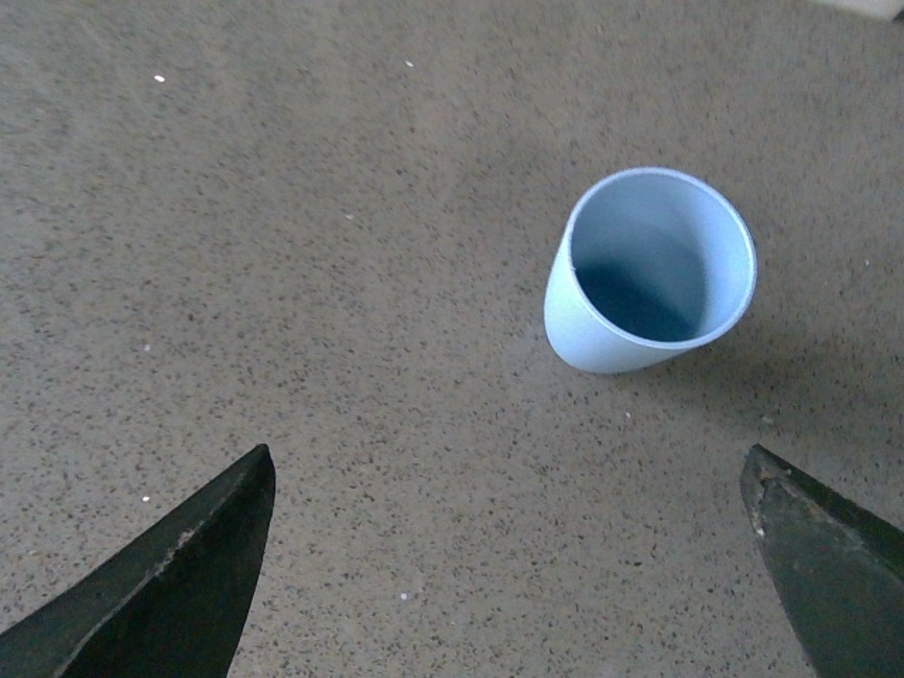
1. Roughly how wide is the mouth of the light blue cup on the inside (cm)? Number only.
7
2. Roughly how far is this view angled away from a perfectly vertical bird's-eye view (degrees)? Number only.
18
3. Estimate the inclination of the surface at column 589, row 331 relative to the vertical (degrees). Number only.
7
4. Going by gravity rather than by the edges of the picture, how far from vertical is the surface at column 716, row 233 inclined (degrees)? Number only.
3
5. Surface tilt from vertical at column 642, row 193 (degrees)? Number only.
5
